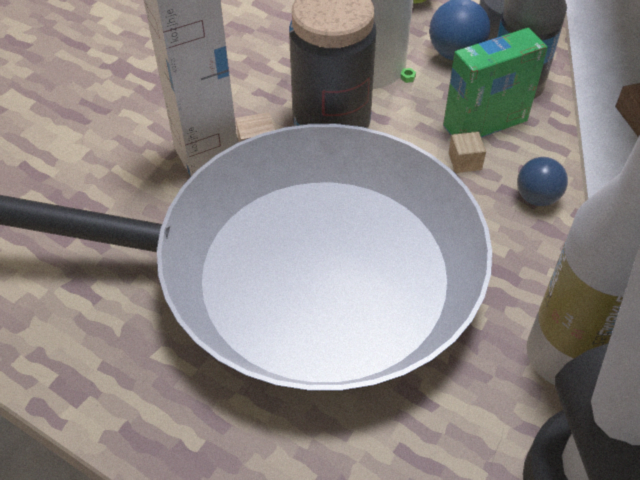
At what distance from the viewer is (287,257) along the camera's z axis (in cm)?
61.7

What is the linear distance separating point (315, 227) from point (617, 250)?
25.9cm

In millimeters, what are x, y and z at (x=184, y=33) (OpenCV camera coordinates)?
(-96, -146, 564)

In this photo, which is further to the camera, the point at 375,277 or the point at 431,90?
the point at 431,90

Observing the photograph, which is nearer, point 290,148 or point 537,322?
point 537,322

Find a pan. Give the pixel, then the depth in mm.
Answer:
[308,254], 619 mm

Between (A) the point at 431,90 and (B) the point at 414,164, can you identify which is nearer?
(B) the point at 414,164

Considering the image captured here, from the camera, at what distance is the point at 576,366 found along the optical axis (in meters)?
0.44

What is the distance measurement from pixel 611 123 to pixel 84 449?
1.662ft

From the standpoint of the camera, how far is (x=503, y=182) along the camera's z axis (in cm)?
67.0

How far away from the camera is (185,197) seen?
0.61m

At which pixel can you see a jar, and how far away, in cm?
(332, 61), 61.7 cm

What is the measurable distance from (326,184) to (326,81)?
85 mm

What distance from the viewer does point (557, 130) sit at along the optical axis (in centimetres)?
70.7

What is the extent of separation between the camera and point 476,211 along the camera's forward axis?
0.59 metres

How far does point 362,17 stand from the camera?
0.61m

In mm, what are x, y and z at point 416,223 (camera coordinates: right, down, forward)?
(77, -13, 637)

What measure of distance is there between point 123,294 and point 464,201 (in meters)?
0.27

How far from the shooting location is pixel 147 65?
76.4cm
